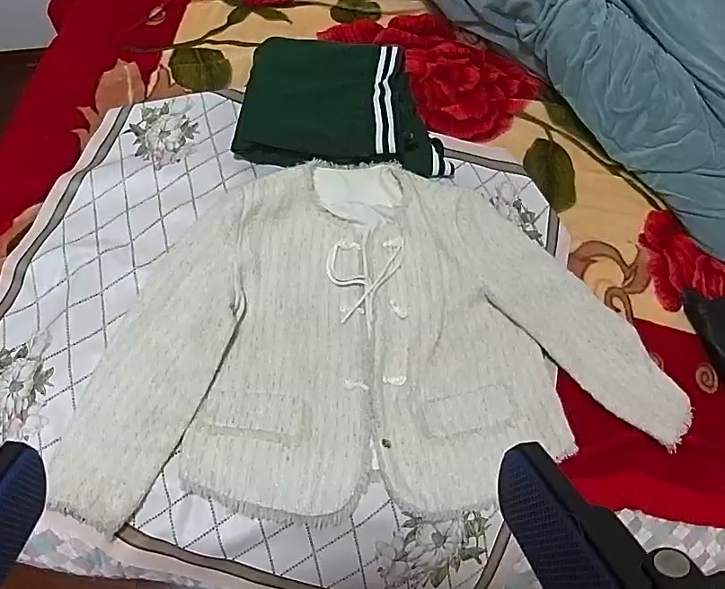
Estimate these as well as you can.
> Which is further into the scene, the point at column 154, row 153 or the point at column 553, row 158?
The point at column 553, row 158
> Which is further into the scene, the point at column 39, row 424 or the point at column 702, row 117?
The point at column 702, row 117
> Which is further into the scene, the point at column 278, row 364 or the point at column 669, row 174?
The point at column 669, row 174
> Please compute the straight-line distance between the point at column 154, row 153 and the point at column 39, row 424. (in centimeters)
51.7 centimeters
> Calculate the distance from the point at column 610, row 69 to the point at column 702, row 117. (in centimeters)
23.3 centimeters
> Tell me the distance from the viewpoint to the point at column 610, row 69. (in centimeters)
101.6 centimeters
